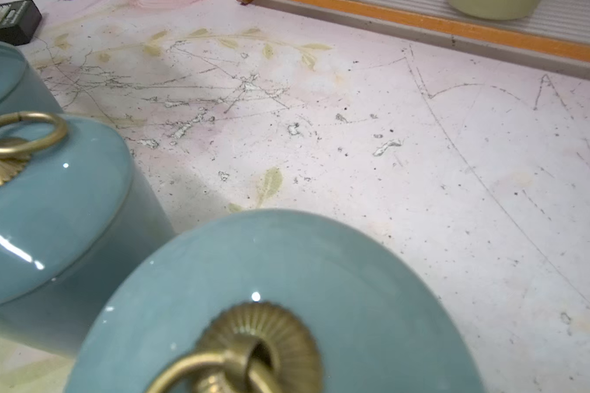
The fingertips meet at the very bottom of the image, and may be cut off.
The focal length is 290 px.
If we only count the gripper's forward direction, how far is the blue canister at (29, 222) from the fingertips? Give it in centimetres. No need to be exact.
1
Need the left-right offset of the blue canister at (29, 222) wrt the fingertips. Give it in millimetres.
67 left
